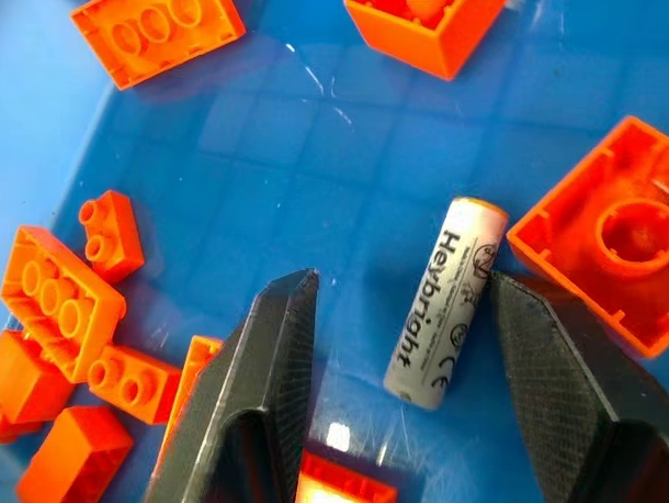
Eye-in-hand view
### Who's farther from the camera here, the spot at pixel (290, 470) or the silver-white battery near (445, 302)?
The silver-white battery near (445, 302).

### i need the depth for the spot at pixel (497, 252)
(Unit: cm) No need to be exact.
Approximately 10 centimeters.

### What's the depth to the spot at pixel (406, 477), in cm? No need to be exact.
Approximately 10 centimeters.

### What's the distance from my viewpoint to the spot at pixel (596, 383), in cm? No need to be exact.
Approximately 6 centimeters.

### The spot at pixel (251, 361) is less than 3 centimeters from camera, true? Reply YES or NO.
NO.

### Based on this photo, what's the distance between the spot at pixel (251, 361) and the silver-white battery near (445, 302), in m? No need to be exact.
Approximately 0.05 meters.

